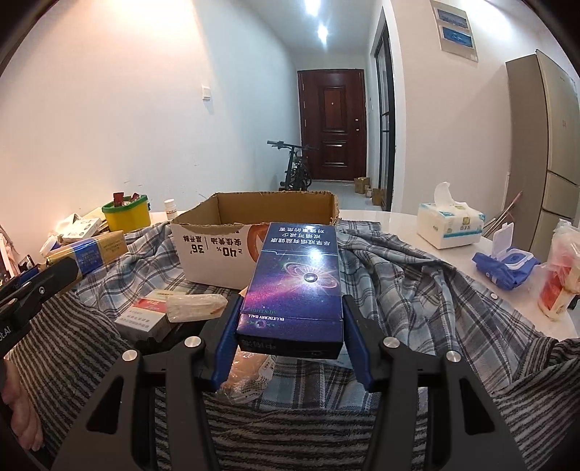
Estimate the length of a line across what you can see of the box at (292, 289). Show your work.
True span: about 4.8 cm
Edge pixels: (248, 288), (340, 292)
Apparent span = sqrt((340 - 248)^2 + (292 - 288)^2) = 92 px
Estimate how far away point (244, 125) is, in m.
1.704
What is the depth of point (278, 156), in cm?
267.7
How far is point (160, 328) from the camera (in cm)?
18.7
